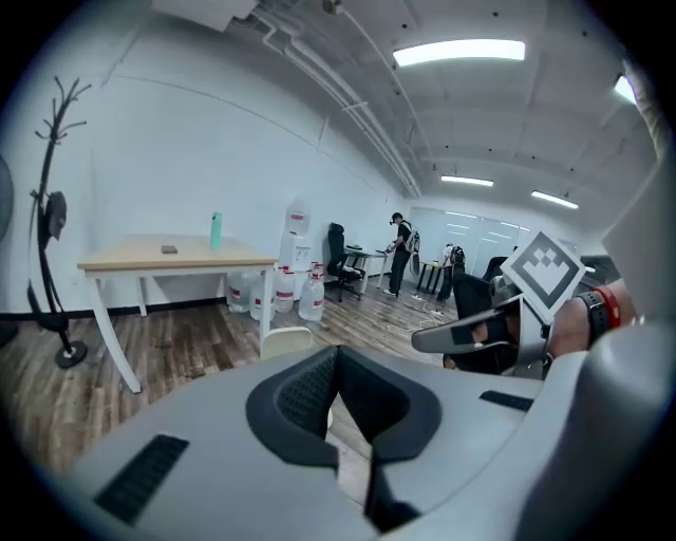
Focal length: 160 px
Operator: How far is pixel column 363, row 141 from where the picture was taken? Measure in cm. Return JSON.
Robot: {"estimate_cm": 292.3}
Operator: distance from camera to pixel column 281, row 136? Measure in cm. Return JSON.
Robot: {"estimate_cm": 167.8}
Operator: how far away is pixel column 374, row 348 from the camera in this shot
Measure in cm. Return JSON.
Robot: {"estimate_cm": 156.7}
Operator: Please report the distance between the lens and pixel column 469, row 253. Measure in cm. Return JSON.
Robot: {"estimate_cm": 425.9}
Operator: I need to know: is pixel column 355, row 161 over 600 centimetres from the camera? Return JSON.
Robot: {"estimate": false}
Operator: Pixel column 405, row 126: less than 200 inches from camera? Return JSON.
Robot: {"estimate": true}
